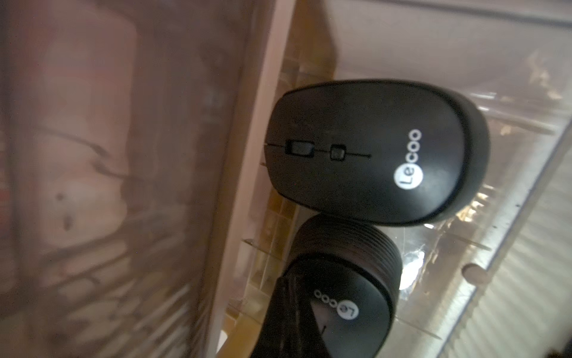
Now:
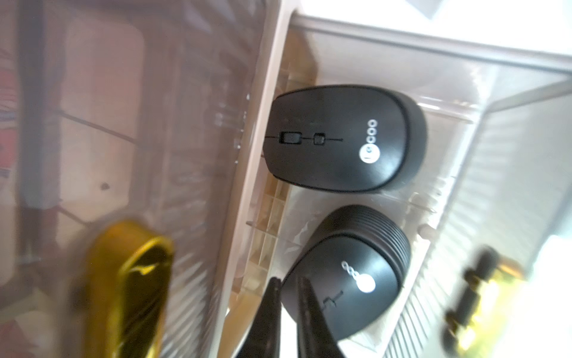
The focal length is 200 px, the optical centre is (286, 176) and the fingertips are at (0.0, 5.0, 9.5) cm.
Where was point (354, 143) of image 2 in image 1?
[386, 161]
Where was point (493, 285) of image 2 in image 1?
out of view
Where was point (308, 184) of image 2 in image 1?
[321, 209]
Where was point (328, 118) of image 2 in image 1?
[352, 125]
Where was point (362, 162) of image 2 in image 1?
[396, 187]
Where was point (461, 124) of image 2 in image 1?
[531, 134]
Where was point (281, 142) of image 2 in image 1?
[288, 152]
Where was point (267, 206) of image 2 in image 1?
[271, 223]
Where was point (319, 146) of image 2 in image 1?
[337, 162]
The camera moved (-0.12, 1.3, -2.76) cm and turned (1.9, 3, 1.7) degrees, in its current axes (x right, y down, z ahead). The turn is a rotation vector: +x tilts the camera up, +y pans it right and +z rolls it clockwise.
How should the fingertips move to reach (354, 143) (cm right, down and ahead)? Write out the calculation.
In image 1: (386, 161)
Lens distortion: small
Without the rotation = (386, 161) rotated by (-1.9, -3, -1.7) degrees = (373, 165)
Parallax in y = 165 - 143 = 22 px
Pixels from centre = 165 - 176 = -11 px
Depth = (focal length * move down - pixels from centre * move ahead) / parallax = (200 * 1.3 - (-11) * (-2.76)) / 22 = (260 - 30.36) / 22 = 229.64 / 22 = 10.4 cm
Right of the camera = (x - centre x) * depth / focal length = (354 - 286) * 10.4 / 200 = 3.5 cm
Down from the camera = (y - centre y) * depth / focal length = (143 - 176) * 10.4 / 200 = -1.7 cm
Offset = (right, down, depth) - fingertips = (3.5, -1.7, 10.4) - (0.0, 5.0, 9.5) = (3.5, -6.7, 0.9) cm
Would closing now pinch that exact spot? no
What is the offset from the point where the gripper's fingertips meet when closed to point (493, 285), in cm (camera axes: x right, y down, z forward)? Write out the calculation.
In image 1: out of view, so can't triangulate
Depth ≈ 8.6 cm
Right of the camera ≈ 8.9 cm
Down from the camera ≈ 4.4 cm
Offset = (right, down, depth) - fingertips = (8.9, 4.4, 8.6) - (0.0, 5.0, 9.5) = (8.9, -0.6, -0.9) cm
Would closing now pinch that exact spot? no
